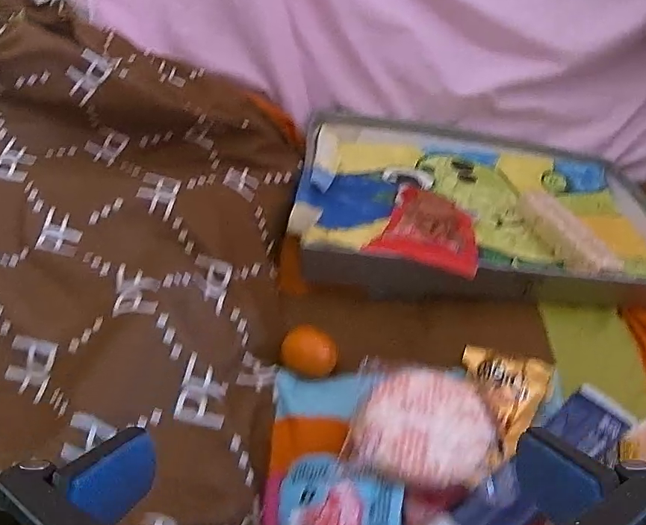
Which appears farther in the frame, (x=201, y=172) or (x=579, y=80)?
(x=579, y=80)

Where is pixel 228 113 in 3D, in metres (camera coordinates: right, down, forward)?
(-0.080, -0.128, 0.460)

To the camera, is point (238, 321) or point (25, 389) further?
point (238, 321)

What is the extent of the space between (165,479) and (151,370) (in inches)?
2.25

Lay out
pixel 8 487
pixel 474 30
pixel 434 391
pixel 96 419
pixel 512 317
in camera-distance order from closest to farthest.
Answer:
pixel 8 487 → pixel 96 419 → pixel 434 391 → pixel 512 317 → pixel 474 30

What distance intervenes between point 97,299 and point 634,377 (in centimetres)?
36.7

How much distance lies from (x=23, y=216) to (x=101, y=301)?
8.6 centimetres

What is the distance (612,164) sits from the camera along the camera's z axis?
0.577 meters

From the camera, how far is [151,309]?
0.292 metres

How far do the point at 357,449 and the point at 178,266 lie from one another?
6.16 inches

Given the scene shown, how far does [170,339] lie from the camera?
287 millimetres

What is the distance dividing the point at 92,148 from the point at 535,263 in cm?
36.6

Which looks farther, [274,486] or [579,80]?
[579,80]

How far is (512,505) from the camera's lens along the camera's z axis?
265 millimetres

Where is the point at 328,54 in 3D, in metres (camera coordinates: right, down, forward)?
(0.005, -0.217, 0.553)

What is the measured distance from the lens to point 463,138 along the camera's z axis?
1.925ft

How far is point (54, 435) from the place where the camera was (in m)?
0.224

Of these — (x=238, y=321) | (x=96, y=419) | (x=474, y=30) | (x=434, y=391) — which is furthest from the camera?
(x=474, y=30)

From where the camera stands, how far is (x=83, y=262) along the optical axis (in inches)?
12.28

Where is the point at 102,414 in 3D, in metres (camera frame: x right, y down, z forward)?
(-0.106, 0.071, 0.246)

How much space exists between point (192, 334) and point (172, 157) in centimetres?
16.2

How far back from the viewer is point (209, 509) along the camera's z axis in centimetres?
24.6

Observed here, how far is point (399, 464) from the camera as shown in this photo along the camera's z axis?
26.7 centimetres
